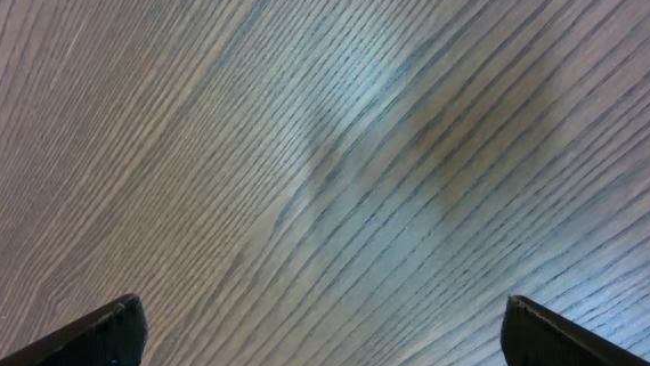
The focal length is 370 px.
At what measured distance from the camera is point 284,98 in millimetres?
213

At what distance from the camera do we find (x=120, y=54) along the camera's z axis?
0.23 m

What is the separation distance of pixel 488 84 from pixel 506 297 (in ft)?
0.39

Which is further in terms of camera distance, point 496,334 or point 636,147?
point 496,334

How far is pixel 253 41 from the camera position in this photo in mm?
209

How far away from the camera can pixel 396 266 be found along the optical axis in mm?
220

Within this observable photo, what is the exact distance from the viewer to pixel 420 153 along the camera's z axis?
0.663 feet

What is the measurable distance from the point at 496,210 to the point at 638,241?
69mm

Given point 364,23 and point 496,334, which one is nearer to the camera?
point 364,23

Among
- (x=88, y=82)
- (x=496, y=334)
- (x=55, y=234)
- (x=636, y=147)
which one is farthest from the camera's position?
(x=55, y=234)

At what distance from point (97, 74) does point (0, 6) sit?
0.274 feet

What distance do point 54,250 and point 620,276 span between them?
14.66 inches

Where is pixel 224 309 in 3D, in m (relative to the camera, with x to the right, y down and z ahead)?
(-0.070, 0.088, 0.256)

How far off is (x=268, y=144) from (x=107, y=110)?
0.11 m

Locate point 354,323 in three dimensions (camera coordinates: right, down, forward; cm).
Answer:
(1.9, 8.9, 23.5)

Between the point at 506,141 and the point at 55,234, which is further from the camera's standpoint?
the point at 55,234

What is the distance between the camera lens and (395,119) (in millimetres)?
201

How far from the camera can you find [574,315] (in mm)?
203

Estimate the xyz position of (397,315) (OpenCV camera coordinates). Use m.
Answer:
(0.044, 0.081, 0.227)

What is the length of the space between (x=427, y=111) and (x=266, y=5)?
0.348 feet

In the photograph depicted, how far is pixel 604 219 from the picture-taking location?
18.8 centimetres

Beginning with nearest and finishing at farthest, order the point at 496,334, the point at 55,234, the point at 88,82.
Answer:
the point at 496,334 → the point at 88,82 → the point at 55,234

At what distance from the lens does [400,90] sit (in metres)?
0.20
